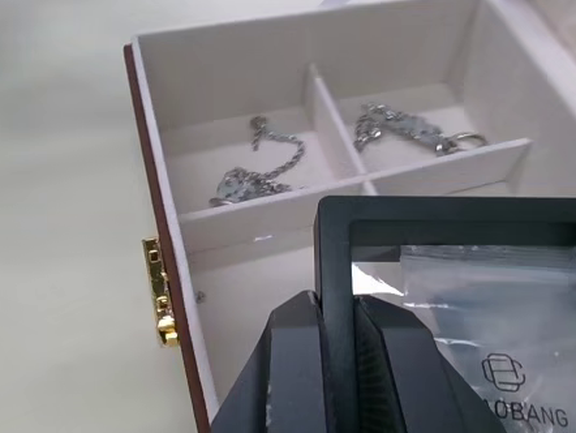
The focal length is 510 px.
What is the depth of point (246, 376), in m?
0.07
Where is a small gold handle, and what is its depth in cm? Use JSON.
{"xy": [162, 305], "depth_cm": 16.1}
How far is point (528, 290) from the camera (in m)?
0.11
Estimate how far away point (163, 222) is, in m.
0.17
